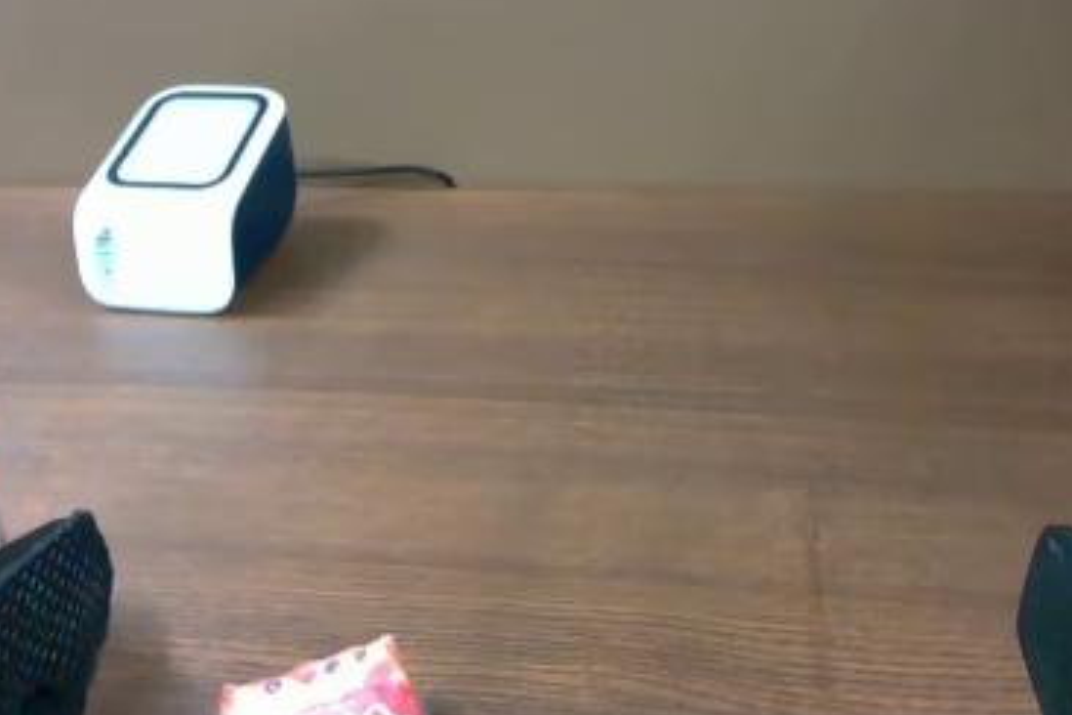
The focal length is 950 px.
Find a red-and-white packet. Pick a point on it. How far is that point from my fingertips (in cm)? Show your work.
Where the fingertips would meet: at (563, 568), depth ≈ 9.5 cm
Red-and-white packet: at (335, 704), depth ≈ 25.5 cm
Ahead = object depth − fingertip depth = 25.5 − 9.5 = 16.0 cm
Right of the fingertips ≈ -6.2 cm
Down from the fingertips ≈ 9.6 cm
Total distance = √(ahead² + right² + down²) = √(16.0² + (-6.2)² + 9.6²) = 19.7 cm
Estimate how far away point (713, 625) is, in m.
0.315
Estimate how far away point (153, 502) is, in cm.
37.4
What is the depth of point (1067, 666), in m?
0.086
